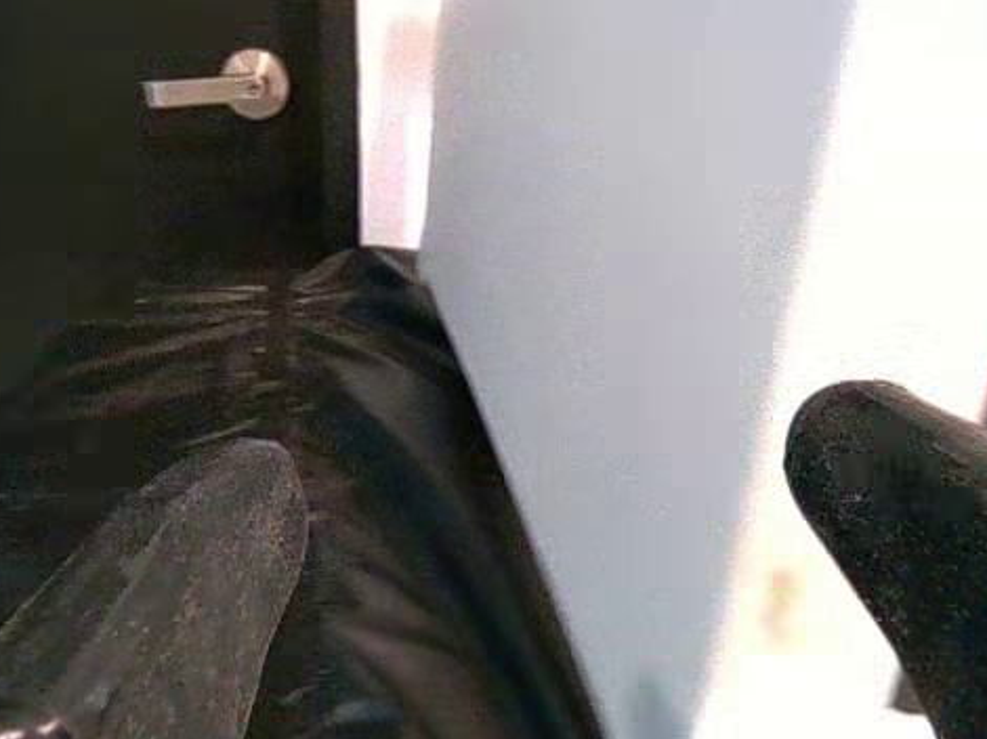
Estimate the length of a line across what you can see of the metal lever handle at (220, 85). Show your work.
Real span ≈ 13.2 cm
Edge pixels: (143, 85), (288, 85)
Span in the image = 288 − 143 = 145 px
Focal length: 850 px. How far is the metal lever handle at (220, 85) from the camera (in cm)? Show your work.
Distance = focal length × real span / span in the image = 850 × 13.2 / 145 = 77.4 cm
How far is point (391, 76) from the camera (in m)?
0.745
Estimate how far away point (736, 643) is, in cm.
16.4
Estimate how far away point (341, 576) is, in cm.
28.7
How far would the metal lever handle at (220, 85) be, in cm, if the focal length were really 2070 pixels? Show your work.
Distance = focal length × real span / span in the image = 2070 × 13.2 / 145 = 188.4 cm
